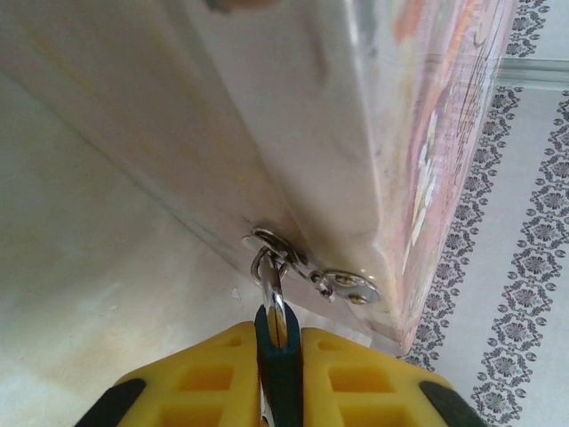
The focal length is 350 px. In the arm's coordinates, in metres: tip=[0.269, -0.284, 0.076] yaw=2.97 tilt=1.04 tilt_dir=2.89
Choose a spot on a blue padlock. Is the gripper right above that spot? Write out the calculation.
Blue padlock: pixel (281, 355)
Going straight down, the gripper lands at: (129, 269)
Gap right in the image ≈ -0.010 m (as if seen from straight overhead; perspective puts the point's pixel right of the landing spot)
Gap up in the image ≈ 0.009 m (as if seen from straight overhead; perspective puts the point's pixel below the landing spot)
Image right, in the arm's axes = (cos(yaw), sin(yaw)) = (cos(2.97), sin(2.97)) = (-0.985, 0.171)
Image up, in the arm's axes = (-sin(yaw), cos(yaw)) = (-0.171, -0.985)
Move = gap right × image right + gap up × image up = -0.010 × (-0.985, 0.171) + 0.009 × (-0.171, -0.985) = (0.008, -0.011) m
Goal = tip + move = (0.269, -0.284) + (0.008, -0.011) = (0.277, -0.295) m
Distance to move = √(0.008² + (-0.011)²) = 0.014 m
Lined up (within 0.02 m)? 0.014 < 0.02, so yes
